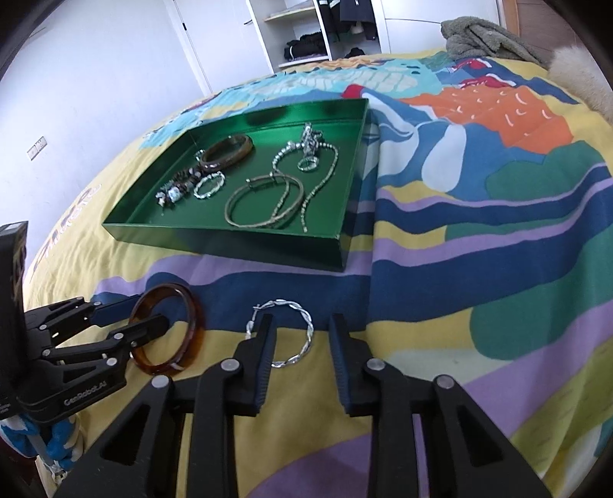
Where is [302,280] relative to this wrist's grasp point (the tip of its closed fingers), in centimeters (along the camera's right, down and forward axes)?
(-0.2, -2.3, 1.4)

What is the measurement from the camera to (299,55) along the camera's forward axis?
115.4 cm

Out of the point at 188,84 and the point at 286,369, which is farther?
the point at 188,84

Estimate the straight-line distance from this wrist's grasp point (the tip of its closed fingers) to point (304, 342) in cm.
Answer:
1.2

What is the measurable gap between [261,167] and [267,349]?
194mm

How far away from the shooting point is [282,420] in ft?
0.318

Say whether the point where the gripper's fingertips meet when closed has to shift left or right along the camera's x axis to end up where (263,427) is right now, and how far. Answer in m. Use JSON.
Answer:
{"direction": "left", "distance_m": 0.022}

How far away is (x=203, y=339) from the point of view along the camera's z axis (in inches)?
5.38

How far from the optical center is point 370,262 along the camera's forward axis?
0.137m

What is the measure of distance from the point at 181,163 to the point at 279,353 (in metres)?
0.329

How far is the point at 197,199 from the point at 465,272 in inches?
9.73

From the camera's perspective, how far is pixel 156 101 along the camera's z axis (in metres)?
1.472

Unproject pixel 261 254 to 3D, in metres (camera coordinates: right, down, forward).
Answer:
(-0.027, -0.002, 0.152)

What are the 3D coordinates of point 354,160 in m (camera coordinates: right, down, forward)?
(0.036, -0.067, 0.151)

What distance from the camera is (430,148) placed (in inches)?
6.67

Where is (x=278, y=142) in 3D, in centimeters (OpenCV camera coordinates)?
(-3.0, -13.9, 25.9)

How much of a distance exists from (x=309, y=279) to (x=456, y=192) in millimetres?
125

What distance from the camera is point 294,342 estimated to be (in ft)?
0.402

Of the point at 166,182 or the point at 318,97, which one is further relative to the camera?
the point at 318,97

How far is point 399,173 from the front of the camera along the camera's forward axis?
0.555ft

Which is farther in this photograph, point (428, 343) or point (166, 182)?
point (166, 182)

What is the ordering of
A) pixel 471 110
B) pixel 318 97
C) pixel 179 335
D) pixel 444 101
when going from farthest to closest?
pixel 318 97 > pixel 444 101 > pixel 471 110 > pixel 179 335

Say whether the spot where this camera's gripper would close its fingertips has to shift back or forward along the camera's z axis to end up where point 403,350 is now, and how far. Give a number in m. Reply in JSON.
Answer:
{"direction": "back", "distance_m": 0.031}

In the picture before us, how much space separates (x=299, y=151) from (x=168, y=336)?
213mm

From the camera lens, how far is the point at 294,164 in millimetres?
220

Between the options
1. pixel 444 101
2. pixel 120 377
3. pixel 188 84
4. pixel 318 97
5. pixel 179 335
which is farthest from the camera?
pixel 188 84
